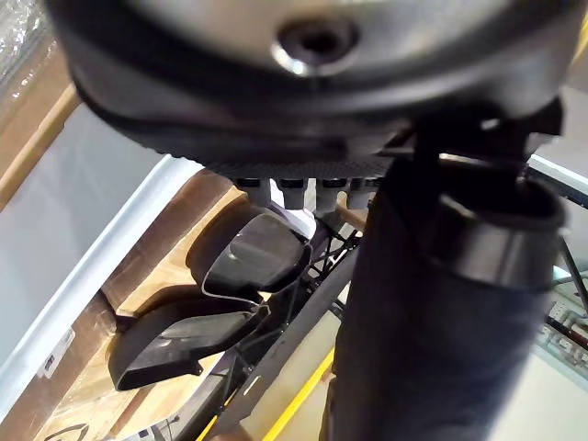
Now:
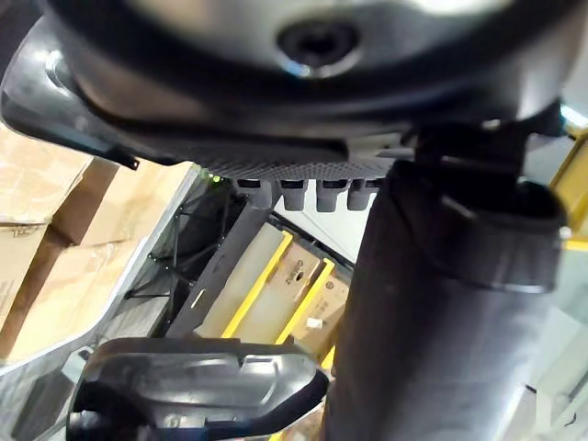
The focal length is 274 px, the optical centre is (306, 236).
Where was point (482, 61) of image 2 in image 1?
on the gripper
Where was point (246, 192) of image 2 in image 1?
on the gripper
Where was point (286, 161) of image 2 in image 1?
on the gripper
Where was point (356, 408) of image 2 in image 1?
on the gripper
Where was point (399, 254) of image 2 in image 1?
on the gripper
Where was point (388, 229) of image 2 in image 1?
on the gripper
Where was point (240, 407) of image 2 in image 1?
out of view
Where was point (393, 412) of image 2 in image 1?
on the gripper
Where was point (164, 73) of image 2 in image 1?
on the gripper
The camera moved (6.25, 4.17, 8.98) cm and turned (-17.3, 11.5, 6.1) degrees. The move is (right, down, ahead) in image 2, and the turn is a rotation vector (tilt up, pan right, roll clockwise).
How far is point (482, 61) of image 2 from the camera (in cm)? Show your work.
Same point in image 1: it moves with the camera, so can't triangulate
Estimated depth ≈ 4.0 cm
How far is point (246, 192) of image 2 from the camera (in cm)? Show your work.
Same point in image 1: it moves with the camera, so can't triangulate
Estimated depth ≈ 11.2 cm
